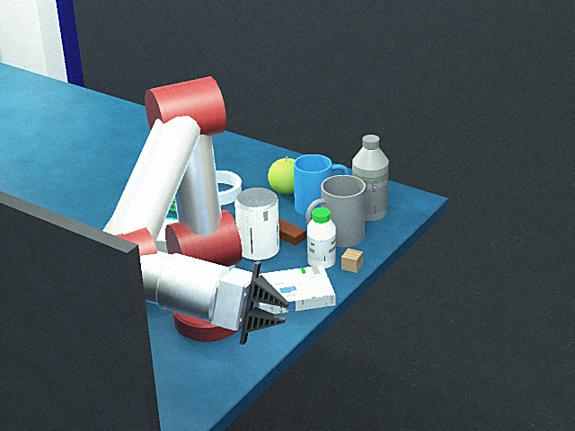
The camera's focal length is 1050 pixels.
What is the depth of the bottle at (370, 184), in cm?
198.9
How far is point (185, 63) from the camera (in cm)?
476.8
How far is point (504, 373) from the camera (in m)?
2.926
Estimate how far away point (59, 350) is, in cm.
137.6
